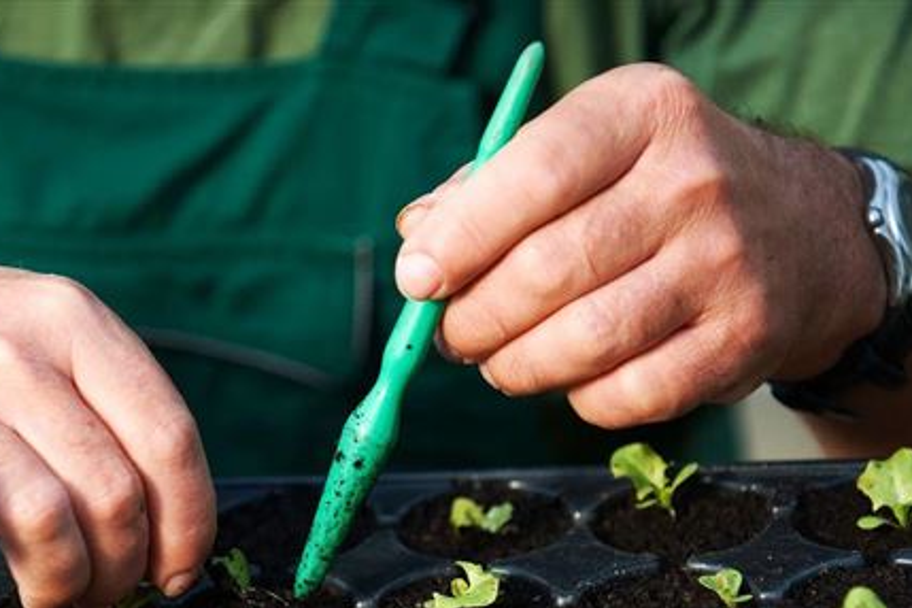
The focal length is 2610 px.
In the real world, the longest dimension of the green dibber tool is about 0.15 m.
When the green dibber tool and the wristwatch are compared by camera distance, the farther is the wristwatch.
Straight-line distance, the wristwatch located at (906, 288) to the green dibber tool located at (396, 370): 0.21 m.
